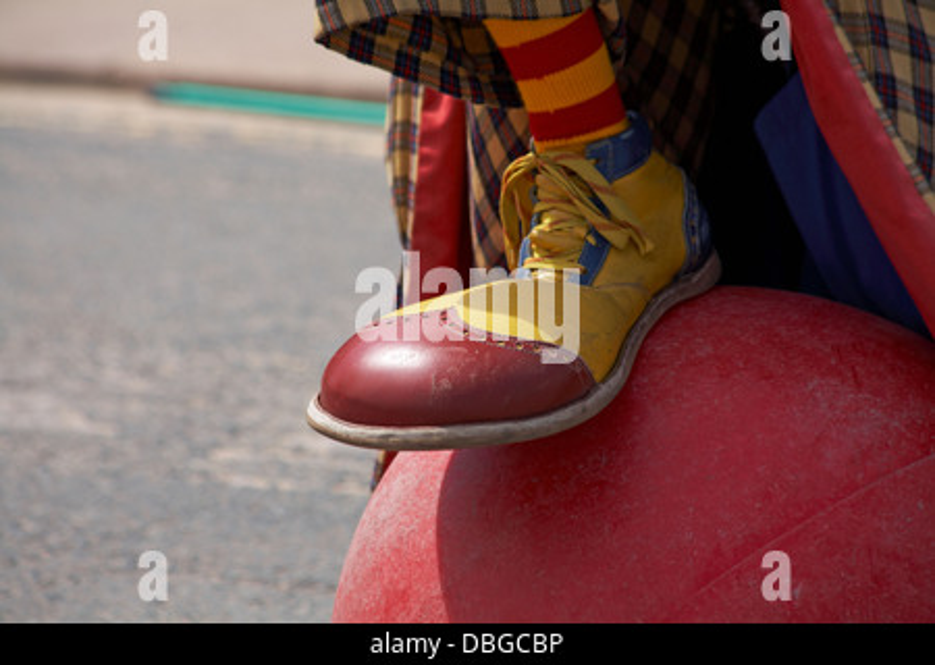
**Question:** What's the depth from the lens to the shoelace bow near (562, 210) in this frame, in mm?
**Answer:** About 1433 mm.

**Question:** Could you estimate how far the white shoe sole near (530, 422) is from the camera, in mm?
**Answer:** About 1290 mm.

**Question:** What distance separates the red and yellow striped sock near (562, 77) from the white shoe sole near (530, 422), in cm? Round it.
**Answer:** About 27 cm.

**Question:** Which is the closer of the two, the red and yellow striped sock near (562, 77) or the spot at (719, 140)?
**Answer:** The red and yellow striped sock near (562, 77).

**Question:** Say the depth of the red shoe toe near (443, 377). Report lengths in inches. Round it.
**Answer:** About 51 in.

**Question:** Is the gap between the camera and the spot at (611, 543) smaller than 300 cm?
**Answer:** Yes.

